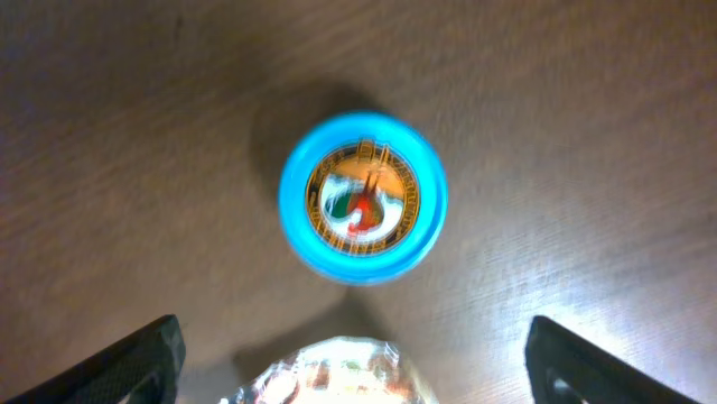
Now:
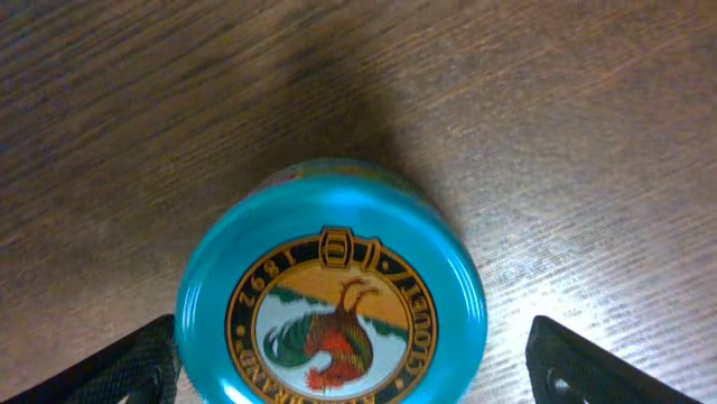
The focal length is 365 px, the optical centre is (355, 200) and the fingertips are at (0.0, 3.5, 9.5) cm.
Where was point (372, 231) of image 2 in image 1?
[385, 141]
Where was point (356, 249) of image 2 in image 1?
[376, 151]
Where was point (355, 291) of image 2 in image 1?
[375, 175]
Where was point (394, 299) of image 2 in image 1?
[396, 180]
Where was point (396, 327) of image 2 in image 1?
[397, 195]
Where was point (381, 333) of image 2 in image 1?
[389, 200]
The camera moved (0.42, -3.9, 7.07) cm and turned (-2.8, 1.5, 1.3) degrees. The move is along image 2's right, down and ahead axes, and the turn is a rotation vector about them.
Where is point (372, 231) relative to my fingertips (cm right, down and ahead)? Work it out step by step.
Same point in image 1: (385, 141)
Lens distortion: small
With the camera's turn undone = (385, 141) rotated by (2.8, -1.5, -1.3) degrees = (374, 122)
Disparity in y = 122 - 231 = -109 px
Pixels from centre = 122 - 200 = -78 px
Depth = (focal length * move down - pixels from centre * move ahead) / disparity = (365 * (-3.9) - (-78) * 7.07) / (-109) = (-1423.5 - (-551.46)) / (-109) = -872.04 / (-109) = 8.0 cm
Right of the camera = (x - centre x) * depth / focal length = (372 - 355) * 8.0 / 365 = 0.4 cm
Down from the camera = (y - centre y) * depth / focal length = (231 - 200) * 8.0 / 365 = 0.7 cm
From the fingertips = (right, down, depth) - fingertips = (0.4, 0.7, 8.0) - (0.0, 3.5, 9.5) = (0.4, -2.8, -1.5) cm
Between the fingers? no
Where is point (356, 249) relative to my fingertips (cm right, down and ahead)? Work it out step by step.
Same point in image 1: (376, 151)
Lens distortion: small
With the camera's turn undone = (376, 151) rotated by (2.8, -1.5, -1.3) degrees = (365, 132)
Disparity in y = 132 - 249 = -117 px
Pixels from centre = 132 - 200 = -68 px
Depth = (focal length * move down - pixels from centre * move ahead) / disparity = (365 * (-3.9) - (-68) * 7.07) / (-117) = (-1423.5 - (-480.76)) / (-117) = -942.74 / (-117) = 8.1 cm
Right of the camera = (x - centre x) * depth / focal length = (356 - 355) * 8.1 / 365 = 0.0 cm
Down from the camera = (y - centre y) * depth / focal length = (249 - 200) * 8.1 / 365 = 1.1 cm
From the fingertips = (right, down, depth) - fingertips = (0.0, 1.1, 8.1) - (0.0, 3.5, 9.5) = (0.0, -2.4, -1.4) cm
Between the fingers? no
